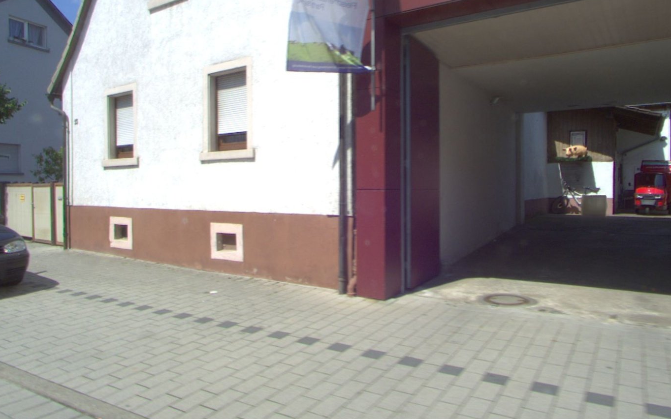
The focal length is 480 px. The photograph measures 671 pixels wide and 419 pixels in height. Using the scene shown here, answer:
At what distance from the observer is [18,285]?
7257 millimetres

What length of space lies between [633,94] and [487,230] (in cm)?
454

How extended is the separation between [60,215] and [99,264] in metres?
3.64

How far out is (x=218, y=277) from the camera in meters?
7.81

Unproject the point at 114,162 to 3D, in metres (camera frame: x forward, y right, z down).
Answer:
(9.83, -4.51, -0.94)

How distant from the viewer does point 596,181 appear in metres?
18.0

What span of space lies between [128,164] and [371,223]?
228 inches

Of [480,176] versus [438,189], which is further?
[480,176]

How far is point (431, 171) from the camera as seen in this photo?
7.40 meters

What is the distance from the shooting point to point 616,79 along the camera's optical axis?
943cm

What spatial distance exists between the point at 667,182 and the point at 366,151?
16.5 m

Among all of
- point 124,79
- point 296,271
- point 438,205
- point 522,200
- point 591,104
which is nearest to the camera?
point 296,271

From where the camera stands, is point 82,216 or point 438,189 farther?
point 82,216

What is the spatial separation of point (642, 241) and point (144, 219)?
35.3ft

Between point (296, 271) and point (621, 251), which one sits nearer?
point (296, 271)

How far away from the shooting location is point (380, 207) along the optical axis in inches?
243

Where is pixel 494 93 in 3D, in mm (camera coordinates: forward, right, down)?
(11001, 3637, -2555)

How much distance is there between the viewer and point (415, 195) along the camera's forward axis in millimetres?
6768

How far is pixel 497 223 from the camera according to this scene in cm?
1194

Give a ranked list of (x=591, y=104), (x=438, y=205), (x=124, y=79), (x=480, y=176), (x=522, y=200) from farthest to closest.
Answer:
(x=522, y=200) > (x=591, y=104) > (x=480, y=176) > (x=124, y=79) > (x=438, y=205)

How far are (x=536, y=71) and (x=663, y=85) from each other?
11.3 ft

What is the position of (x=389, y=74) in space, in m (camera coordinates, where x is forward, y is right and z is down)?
(6.14, 0.70, -1.67)

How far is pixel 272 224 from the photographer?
7.41m
